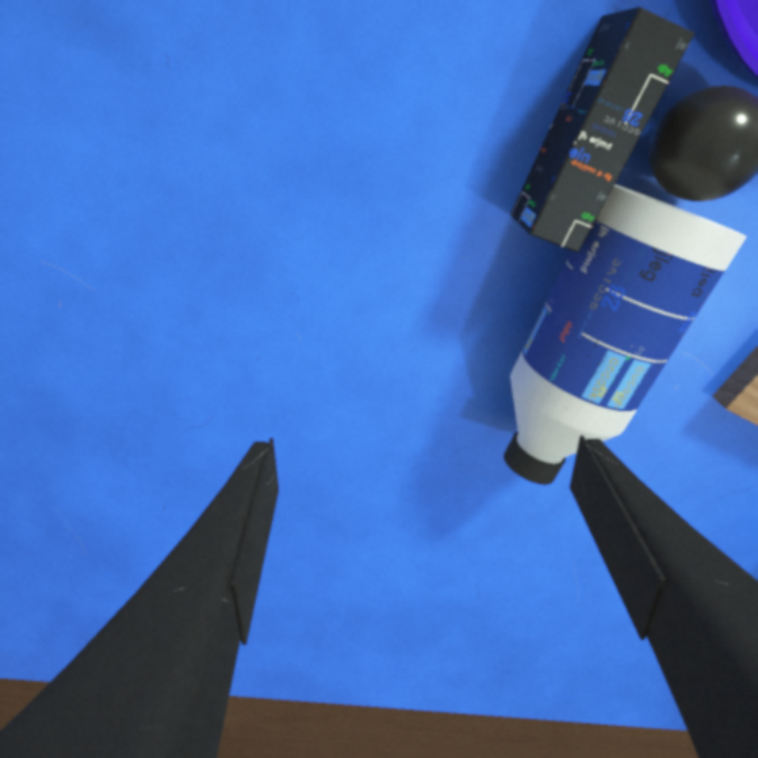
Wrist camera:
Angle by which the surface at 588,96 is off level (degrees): 89°
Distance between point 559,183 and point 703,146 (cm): 6 centimetres
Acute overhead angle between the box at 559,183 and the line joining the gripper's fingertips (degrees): 70°
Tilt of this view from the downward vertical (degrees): 28°
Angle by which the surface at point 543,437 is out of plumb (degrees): 47°
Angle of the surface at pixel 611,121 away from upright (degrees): 90°
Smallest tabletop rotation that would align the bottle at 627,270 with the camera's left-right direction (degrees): 71°
